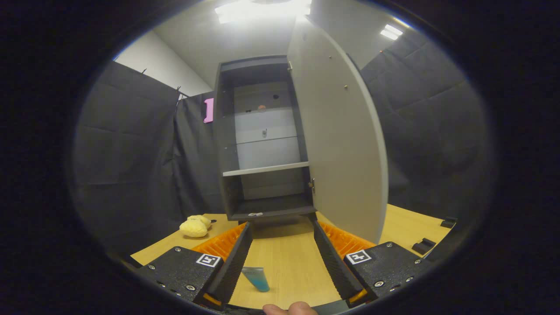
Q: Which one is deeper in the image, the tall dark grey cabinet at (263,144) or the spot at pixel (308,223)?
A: The tall dark grey cabinet at (263,144), I'd say.
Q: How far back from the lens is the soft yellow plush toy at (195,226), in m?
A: Somewhere near 0.489 metres.
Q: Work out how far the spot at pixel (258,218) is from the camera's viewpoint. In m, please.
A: Close to 0.516 metres.
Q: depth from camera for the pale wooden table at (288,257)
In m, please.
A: Maybe 0.364 metres.
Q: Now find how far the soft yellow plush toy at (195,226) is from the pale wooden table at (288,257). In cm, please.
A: Looks like 42.7 centimetres.
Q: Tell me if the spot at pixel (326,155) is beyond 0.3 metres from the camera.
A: Yes
